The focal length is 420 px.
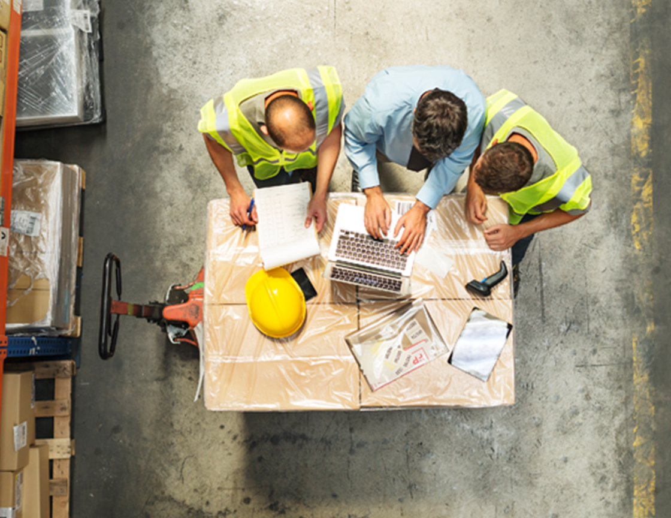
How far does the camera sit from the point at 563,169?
1.94 meters

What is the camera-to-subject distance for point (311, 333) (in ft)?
7.38

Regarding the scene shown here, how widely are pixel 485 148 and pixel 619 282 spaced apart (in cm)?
183

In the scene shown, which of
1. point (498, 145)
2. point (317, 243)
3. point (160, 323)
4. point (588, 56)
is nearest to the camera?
point (498, 145)

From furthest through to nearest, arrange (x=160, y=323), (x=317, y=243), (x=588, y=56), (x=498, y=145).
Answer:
1. (x=588, y=56)
2. (x=160, y=323)
3. (x=317, y=243)
4. (x=498, y=145)

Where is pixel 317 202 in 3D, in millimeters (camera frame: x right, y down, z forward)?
(-97, -296, 2240)

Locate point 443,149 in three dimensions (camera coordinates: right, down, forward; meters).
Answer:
(0.48, -0.49, 1.89)

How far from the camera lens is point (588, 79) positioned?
10.7 feet

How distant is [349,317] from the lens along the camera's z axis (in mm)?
2258

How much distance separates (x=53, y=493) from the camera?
2.96 m

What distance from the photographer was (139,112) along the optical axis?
10.8 feet

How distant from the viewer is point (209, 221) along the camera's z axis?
7.63 ft

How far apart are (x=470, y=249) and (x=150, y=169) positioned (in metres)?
2.46

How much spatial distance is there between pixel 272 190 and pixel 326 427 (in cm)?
185

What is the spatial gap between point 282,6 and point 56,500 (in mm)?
3984

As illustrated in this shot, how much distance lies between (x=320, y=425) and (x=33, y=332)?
205 centimetres

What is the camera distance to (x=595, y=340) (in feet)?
10.2

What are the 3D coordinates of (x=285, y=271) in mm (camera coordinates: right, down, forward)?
(-265, 65, 2250)

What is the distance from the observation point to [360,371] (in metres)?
2.21

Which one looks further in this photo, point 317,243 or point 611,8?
point 611,8

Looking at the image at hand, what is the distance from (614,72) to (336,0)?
7.29 ft

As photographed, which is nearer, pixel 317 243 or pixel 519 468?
pixel 317 243

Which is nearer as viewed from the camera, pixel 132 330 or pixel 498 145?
pixel 498 145
